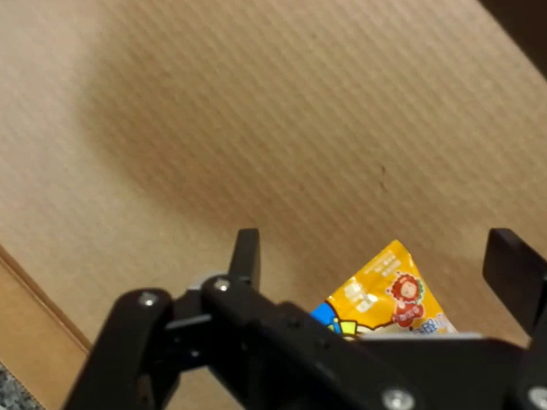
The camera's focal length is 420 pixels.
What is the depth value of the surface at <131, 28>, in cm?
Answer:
23.0 centimeters.
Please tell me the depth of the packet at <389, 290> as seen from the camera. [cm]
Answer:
21.7 centimeters.
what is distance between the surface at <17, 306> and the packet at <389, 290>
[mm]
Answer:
207 millimeters.
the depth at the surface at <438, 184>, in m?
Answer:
0.217 meters.
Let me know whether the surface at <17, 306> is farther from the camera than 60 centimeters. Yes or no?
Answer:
No.
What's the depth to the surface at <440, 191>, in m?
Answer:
0.217 meters.
